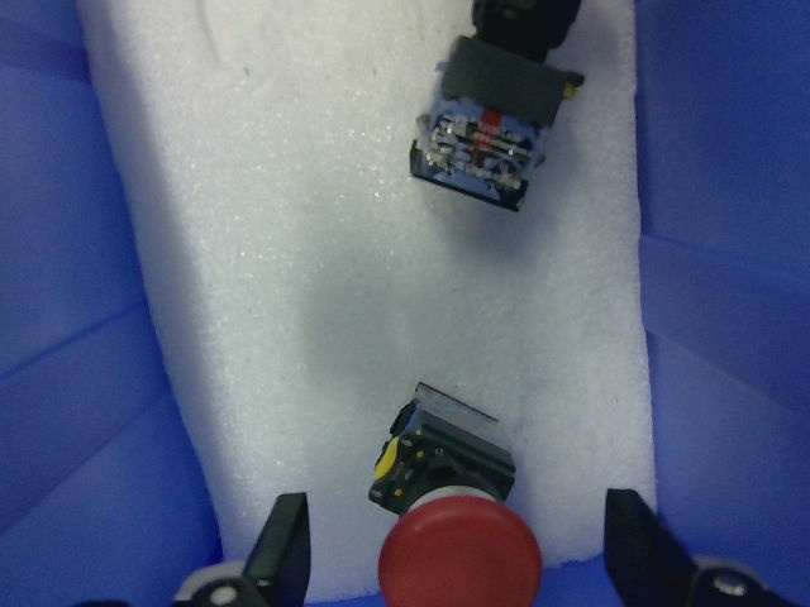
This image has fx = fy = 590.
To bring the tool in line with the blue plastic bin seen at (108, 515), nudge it left.
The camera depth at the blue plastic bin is 16.4 centimetres.
